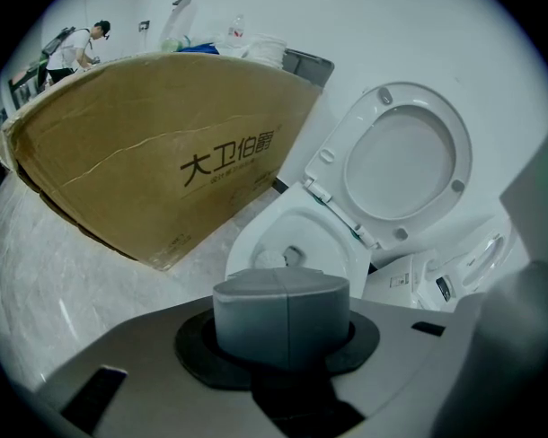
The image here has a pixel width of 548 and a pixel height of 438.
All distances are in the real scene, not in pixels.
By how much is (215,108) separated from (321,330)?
0.34 meters

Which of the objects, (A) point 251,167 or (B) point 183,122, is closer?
(B) point 183,122

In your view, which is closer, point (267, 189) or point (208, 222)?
point (208, 222)

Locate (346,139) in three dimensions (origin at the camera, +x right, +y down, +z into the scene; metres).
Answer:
(0.171, -0.190, 0.275)

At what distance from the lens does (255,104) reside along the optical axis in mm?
274

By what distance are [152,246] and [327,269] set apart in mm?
564

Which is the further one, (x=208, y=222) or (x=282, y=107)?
(x=208, y=222)

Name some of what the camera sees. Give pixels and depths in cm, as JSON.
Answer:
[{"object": "grey round stub", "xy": [282, 314], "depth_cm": 5.3}]

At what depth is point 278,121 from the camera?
0.41 meters

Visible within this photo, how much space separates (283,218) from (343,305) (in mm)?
345

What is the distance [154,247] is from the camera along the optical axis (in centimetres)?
32.7

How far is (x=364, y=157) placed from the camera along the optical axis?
0.28 m

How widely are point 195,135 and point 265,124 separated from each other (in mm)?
231

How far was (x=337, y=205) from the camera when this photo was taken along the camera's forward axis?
0.40m

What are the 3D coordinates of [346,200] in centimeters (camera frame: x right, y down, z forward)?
(20.8, -5.4, 36.2)

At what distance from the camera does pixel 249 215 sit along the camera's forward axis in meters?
0.76

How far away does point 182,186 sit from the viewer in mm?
286

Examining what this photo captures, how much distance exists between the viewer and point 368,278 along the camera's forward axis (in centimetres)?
70.5
